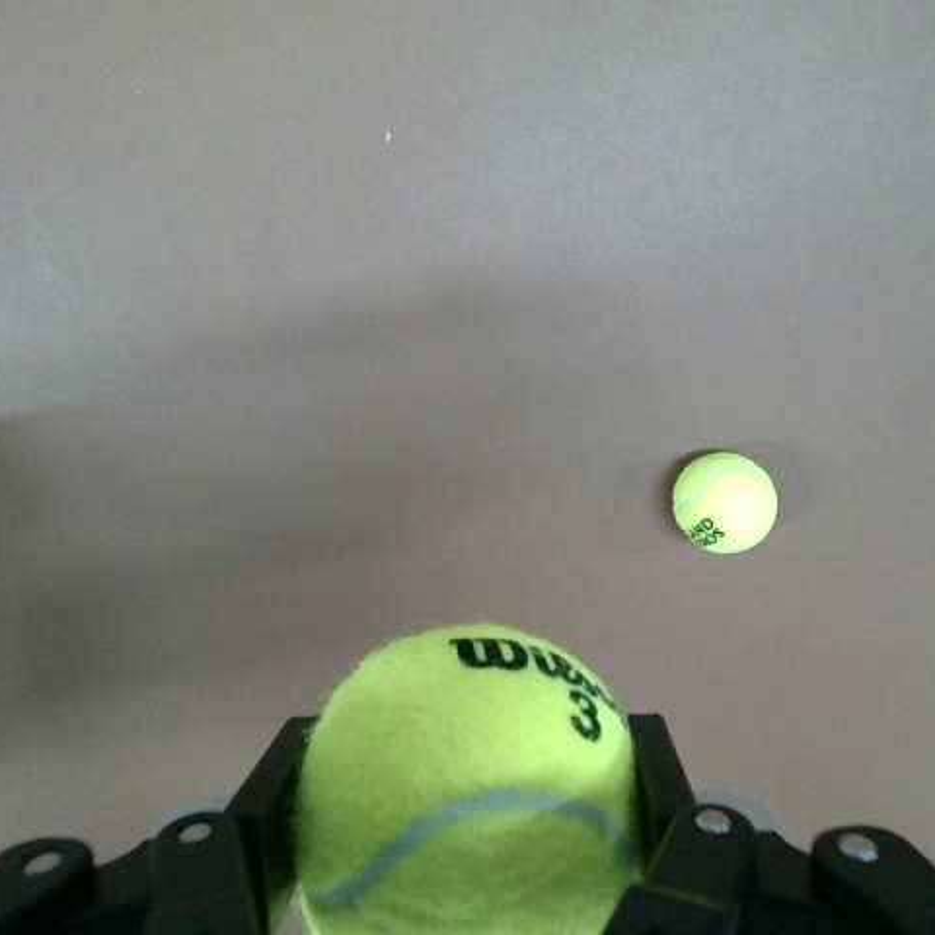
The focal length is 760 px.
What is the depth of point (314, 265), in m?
0.488
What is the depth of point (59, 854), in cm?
10.4
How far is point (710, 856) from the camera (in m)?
0.104
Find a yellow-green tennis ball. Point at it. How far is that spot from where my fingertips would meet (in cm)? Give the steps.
Where the fingertips would meet: pixel (475, 745), depth ≈ 16.4 cm
Yellow-green tennis ball: pixel (466, 797), depth ≈ 11.0 cm
Forward = object depth − fingertip depth = 11.0 − 16.4 = -5.4 cm
Right of the fingertips ≈ 0.2 cm
Down from the fingertips ≈ -1.2 cm
Straight-line distance = √(forward² + right² + down²) = √((-5.4)² + 0.2² + (-1.2)²) = 5.5 cm
